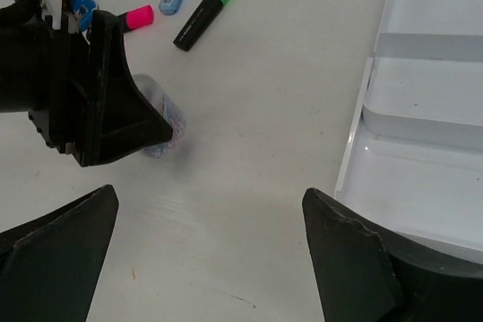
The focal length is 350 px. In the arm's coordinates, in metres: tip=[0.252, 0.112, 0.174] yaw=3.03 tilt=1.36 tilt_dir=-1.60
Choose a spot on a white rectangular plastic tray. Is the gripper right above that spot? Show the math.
White rectangular plastic tray: at (426, 171)
Spot straight below the gripper: (290, 260)
Gap right in the image ≈ 0.111 m
Gap up in the image ≈ 0.060 m
Image right, in the arm's axes = (cos(yaw), sin(yaw)) = (cos(3.03), sin(3.03)) = (-0.994, 0.111)
Image up, in the arm's axes = (-sin(yaw), cos(yaw)) = (-0.111, -0.994)
Move = gap right * image right + gap up * image up = 0.111 * (-0.994, 0.111) + 0.060 * (-0.111, -0.994) = (-0.117, -0.047) m
Target = tip + move = (0.252, 0.112) + (-0.117, -0.047) = (0.135, 0.065) m
Length of the move = sqrt((-0.117)^2 + (-0.047)^2) = 0.126 m
Lined up (within 0.02 m)? 0.126 >= 0.02, so no
